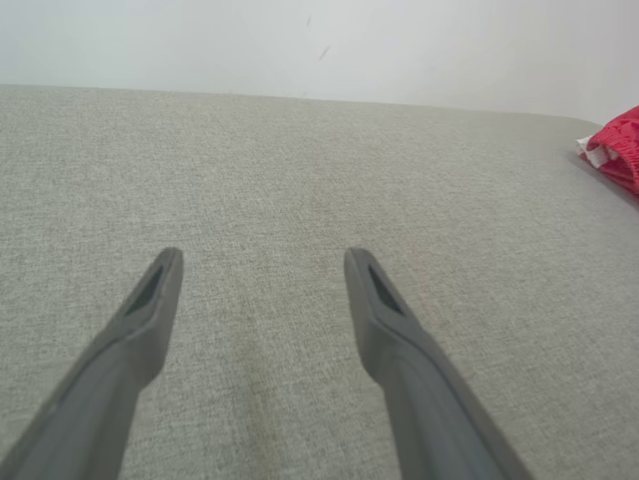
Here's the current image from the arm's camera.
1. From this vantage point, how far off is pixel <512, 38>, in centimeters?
64.2
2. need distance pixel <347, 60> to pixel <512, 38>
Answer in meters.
0.278
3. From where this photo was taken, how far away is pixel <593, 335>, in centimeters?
22.0
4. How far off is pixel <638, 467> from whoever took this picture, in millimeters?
178
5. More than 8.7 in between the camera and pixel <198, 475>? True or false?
false
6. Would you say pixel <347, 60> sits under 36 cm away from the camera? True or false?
false
